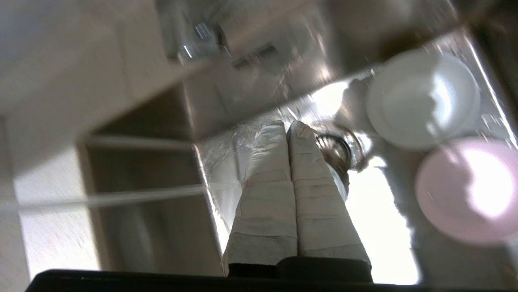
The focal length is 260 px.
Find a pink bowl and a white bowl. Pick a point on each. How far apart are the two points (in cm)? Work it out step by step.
Pink bowl: pixel (466, 179), depth ≈ 33.4 cm
White bowl: pixel (423, 95), depth ≈ 35.8 cm
Offset in the image plane ≈ 12.0 cm
Depth offset = 35.8 − 33.4 = 2.4 cm
Distance = √(offset in the image plane² + depth offset²) = √(12.0² + 2.4²) = 12.2 cm
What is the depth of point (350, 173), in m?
0.406
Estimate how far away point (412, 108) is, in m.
0.366
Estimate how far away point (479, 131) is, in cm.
33.1
